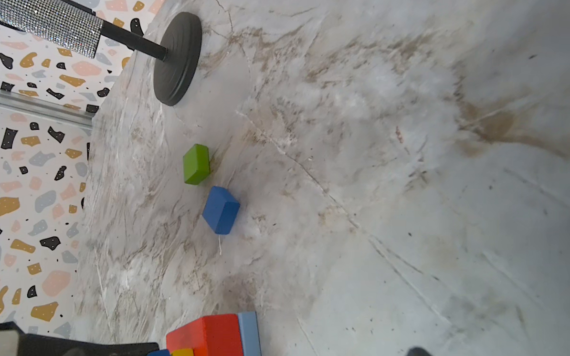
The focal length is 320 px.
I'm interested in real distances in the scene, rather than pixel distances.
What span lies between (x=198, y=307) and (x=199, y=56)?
10.59 inches

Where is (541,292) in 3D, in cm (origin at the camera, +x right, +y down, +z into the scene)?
(9.3, 4.0, 13.1)

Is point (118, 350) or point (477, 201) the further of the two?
point (118, 350)

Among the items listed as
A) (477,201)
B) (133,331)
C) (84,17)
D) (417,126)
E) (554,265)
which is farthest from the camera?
(133,331)

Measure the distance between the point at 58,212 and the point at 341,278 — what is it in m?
0.842

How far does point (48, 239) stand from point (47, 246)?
0.055 ft

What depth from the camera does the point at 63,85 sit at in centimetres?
73.2

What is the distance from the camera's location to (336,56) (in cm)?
22.2

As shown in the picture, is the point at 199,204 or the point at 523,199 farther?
the point at 199,204

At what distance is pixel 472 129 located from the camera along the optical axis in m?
0.156

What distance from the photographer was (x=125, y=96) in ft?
1.984

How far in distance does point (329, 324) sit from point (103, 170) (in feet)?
2.044

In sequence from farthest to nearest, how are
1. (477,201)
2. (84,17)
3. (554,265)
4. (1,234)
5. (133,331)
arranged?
(1,234)
(133,331)
(84,17)
(477,201)
(554,265)

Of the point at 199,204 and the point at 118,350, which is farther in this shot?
the point at 199,204

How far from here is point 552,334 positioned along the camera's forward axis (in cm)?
12.7

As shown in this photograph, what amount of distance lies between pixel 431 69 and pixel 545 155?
2.48 inches

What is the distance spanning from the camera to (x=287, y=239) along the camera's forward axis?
0.748 feet

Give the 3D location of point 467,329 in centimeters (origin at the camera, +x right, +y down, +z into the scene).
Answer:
(7.5, 6.0, 14.4)

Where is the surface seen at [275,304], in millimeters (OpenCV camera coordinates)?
(-8, 84, 226)

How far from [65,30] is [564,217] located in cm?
38.0

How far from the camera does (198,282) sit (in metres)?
0.305

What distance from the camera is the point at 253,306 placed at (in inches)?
9.51

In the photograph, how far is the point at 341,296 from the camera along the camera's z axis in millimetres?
190
